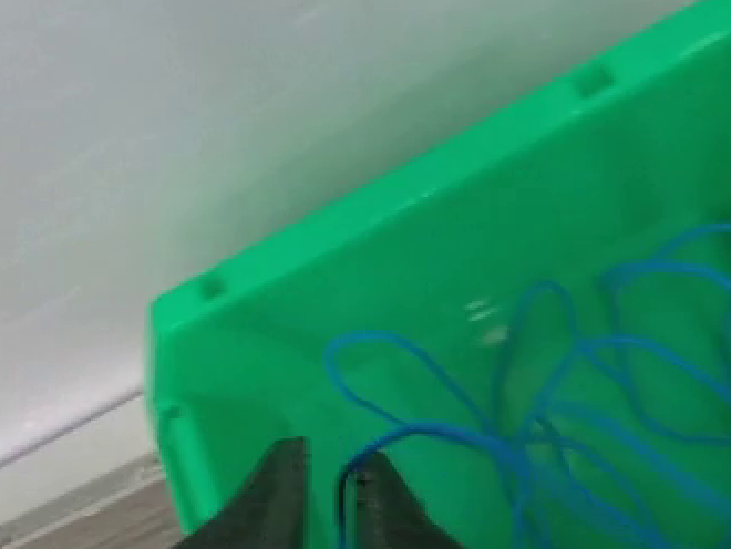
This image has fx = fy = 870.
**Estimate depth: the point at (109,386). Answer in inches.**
11.4 in

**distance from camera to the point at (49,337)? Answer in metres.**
0.248 m

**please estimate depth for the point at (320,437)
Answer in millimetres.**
254 mm

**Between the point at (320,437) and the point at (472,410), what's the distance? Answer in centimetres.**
4.7 cm

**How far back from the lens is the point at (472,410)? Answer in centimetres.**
24.1 cm

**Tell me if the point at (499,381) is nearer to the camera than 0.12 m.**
no

